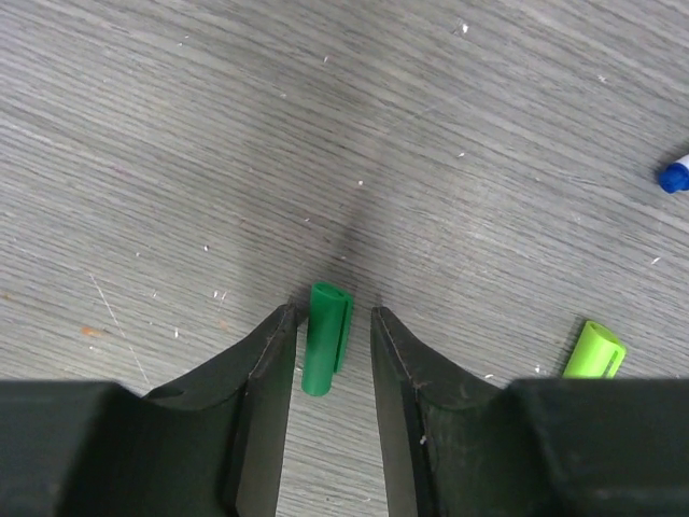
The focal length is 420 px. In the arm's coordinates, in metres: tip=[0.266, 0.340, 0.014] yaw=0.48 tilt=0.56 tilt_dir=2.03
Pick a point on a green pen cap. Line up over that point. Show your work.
Green pen cap: pixel (331, 309)
Spot straight below the gripper: (332, 313)
Gap right in the image: about 0.000 m
Gap up in the image: about 0.004 m
Image right, in the arm's axes = (cos(yaw), sin(yaw)) = (cos(0.48), sin(0.48)) = (0.887, 0.462)
Image up, in the arm's axes = (-sin(yaw), cos(yaw)) = (-0.462, 0.887)
Move = gap right * image right + gap up * image up = 0.000 * (0.887, 0.462) + 0.004 * (-0.462, 0.887) = (-0.002, 0.004) m
New position = tip + move = (0.266, 0.340) + (-0.002, 0.004) = (0.264, 0.344) m
Distance to move = sqrt((-0.002)^2 + 0.004^2) = 0.004 m
Lined up to begin with (within 0.02 m)? 0.004 < 0.02, so yes
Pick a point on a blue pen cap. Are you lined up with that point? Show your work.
Blue pen cap: pixel (673, 180)
Spot straight below the gripper: (332, 313)
Gap right in the image: about 0.107 m
Gap up in the image: about 0.047 m
Image right, in the arm's axes = (cos(yaw), sin(yaw)) = (cos(0.48), sin(0.48)) = (0.887, 0.462)
Image up, in the arm's axes = (-sin(yaw), cos(yaw)) = (-0.462, 0.887)
Move = gap right * image right + gap up * image up = 0.107 * (0.887, 0.462) + 0.047 * (-0.462, 0.887) = (0.073, 0.091) m
New position = tip + move = (0.266, 0.340) + (0.073, 0.091) = (0.339, 0.431) m
Distance to move = sqrt(0.073^2 + 0.091^2) = 0.117 m
Lined up (within 0.02 m)? 0.117 >= 0.02, so no
